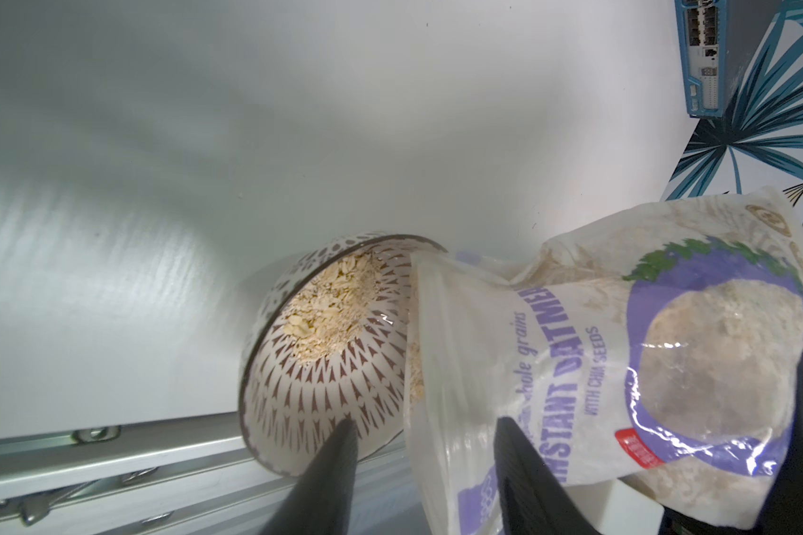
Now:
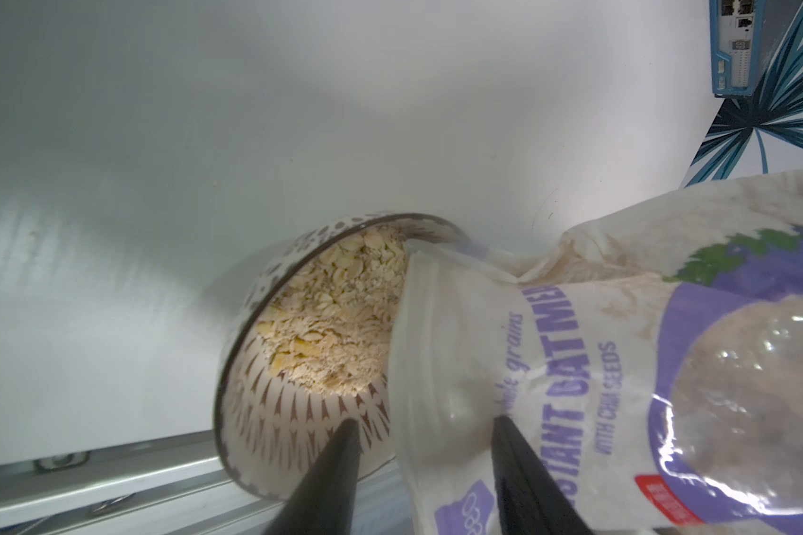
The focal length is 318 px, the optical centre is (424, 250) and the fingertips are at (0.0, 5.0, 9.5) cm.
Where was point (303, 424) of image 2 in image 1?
[309, 414]
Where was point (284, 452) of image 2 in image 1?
[294, 438]
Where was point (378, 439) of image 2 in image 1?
[374, 427]
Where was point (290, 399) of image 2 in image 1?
[297, 393]
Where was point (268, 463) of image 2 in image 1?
[280, 446]
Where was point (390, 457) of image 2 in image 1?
[384, 442]
